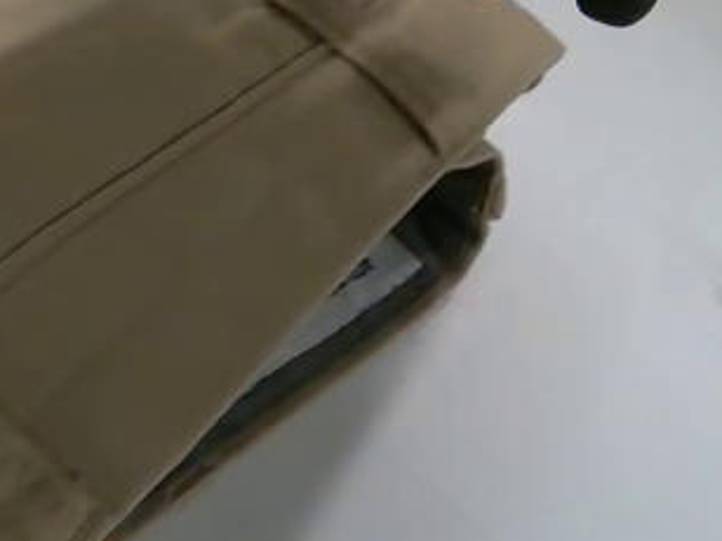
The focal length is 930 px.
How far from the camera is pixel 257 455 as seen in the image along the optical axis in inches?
7.41

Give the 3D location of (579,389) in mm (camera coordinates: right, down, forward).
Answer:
(56, 31, 253)

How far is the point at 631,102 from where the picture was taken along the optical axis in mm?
392

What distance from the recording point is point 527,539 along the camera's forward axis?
0.212m

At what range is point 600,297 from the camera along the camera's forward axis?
28.5 centimetres

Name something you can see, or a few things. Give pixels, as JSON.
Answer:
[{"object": "shorts", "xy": [76, 144]}]

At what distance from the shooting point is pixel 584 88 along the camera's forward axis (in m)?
0.376

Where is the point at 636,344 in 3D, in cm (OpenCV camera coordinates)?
(7.7, 2.1, 27.8)

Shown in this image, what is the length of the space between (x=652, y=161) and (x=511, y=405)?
6.52 inches

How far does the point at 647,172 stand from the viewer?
1.165 feet

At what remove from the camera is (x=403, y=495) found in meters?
0.200

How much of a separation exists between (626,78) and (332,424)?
10.29 inches

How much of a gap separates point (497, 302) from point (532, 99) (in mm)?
116

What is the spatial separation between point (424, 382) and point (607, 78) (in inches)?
8.61

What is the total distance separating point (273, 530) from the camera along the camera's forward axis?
0.179 m
